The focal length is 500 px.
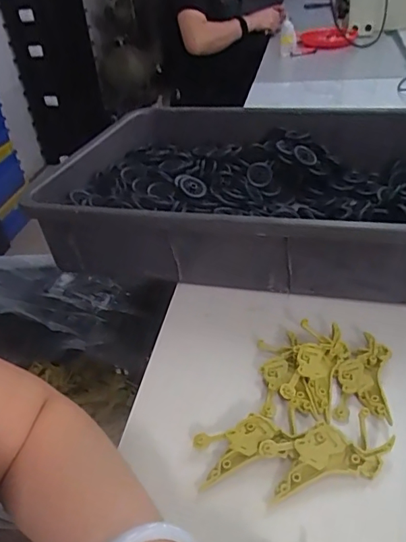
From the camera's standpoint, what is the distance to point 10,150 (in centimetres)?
229.6

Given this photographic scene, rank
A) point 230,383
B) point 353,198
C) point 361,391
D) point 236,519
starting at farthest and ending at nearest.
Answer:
point 353,198
point 230,383
point 361,391
point 236,519

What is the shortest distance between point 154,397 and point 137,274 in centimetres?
19.7

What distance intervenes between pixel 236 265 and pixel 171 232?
76mm

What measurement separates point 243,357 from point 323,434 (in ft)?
0.423

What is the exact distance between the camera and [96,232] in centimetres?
56.5

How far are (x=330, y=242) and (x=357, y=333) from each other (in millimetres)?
96

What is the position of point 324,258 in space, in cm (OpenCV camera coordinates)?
(12.0, -1.2, 48.6)

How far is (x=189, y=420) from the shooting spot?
1.350 feet

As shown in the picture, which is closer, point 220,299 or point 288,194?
point 220,299

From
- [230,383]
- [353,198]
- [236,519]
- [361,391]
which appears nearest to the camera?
[236,519]

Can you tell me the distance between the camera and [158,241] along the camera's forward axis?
544 mm

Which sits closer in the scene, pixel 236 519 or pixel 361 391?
pixel 236 519

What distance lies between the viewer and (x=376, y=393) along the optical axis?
0.397 metres

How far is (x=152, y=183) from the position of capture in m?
0.679

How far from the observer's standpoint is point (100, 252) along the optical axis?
58.6cm

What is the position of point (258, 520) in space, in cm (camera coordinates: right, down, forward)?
(3.9, 17.5, 33.0)

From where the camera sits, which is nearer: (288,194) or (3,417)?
(3,417)

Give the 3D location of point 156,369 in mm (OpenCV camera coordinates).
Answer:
(-44, 94, 466)

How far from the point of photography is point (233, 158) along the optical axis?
734 mm

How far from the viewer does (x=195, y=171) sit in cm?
69.9

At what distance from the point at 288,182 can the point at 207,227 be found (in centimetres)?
26.5

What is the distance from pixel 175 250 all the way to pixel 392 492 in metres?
0.321
